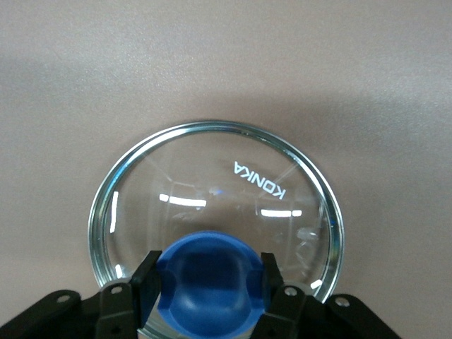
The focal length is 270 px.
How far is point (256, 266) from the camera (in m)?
0.14
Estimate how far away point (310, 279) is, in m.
0.20
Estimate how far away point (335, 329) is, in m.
0.10
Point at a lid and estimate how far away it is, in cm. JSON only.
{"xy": [229, 178], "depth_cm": 18.5}
